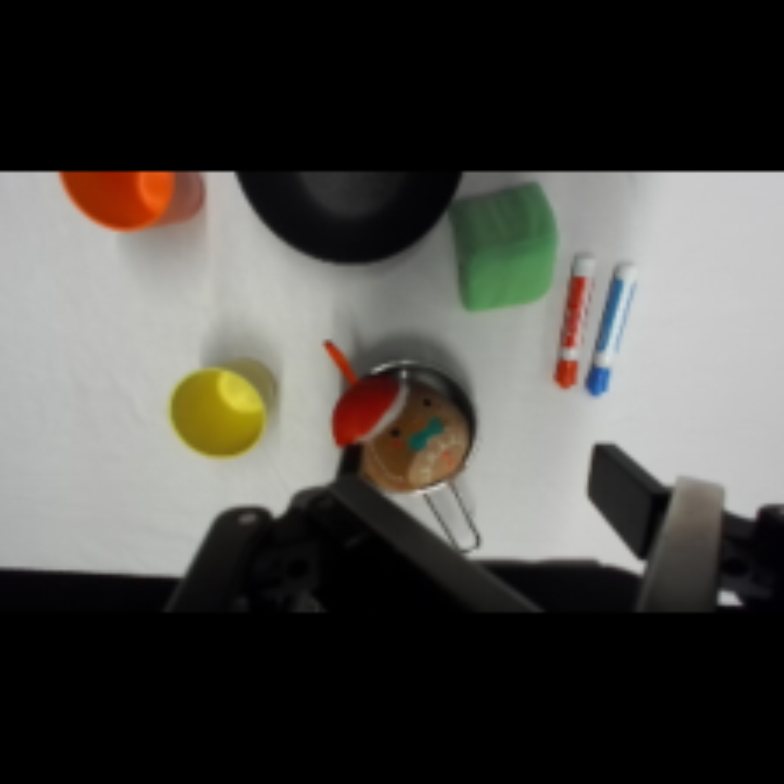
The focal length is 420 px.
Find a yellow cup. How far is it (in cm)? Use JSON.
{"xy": [218, 411], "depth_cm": 41.8}
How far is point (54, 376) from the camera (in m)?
0.417
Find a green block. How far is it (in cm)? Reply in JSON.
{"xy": [505, 246], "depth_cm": 34.8}
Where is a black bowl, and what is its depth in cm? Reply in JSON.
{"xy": [351, 215], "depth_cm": 37.7}
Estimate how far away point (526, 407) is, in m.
0.442
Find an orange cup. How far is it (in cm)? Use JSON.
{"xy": [124, 197], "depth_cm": 34.6}
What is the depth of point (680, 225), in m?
0.391
